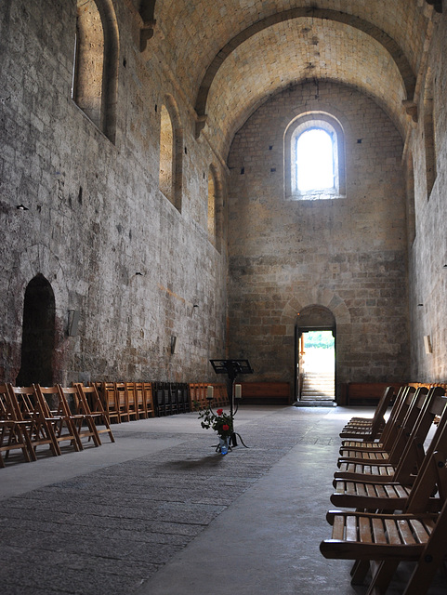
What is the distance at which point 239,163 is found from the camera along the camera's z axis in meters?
19.9

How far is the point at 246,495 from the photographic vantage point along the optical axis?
11.8 feet

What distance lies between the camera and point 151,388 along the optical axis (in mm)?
11602

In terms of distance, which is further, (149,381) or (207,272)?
(207,272)

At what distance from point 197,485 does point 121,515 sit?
37.8 inches

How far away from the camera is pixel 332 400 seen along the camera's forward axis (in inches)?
786

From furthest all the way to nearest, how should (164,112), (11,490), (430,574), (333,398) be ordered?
(333,398) → (164,112) → (11,490) → (430,574)

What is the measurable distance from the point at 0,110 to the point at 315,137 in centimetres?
1443

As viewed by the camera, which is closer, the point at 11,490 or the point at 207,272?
the point at 11,490

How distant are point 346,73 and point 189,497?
17.7m

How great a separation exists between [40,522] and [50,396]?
573 centimetres

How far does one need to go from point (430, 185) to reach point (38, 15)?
30.1 feet

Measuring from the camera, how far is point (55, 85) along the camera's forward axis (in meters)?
8.55

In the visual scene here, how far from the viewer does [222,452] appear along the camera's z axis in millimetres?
5441

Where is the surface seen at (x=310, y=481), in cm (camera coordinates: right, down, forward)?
(64, 134, 409)

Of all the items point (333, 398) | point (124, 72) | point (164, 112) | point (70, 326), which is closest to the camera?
point (70, 326)

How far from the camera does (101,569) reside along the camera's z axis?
2.22m

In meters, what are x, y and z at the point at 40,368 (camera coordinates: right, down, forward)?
(-2.79, 1.08, 8.55)

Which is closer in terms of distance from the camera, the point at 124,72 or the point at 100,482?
the point at 100,482

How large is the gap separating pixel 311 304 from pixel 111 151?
1002 centimetres

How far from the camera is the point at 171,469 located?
462 cm

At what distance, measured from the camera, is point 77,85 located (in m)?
10.8

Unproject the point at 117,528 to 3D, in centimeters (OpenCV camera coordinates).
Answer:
(-53, 115, 279)
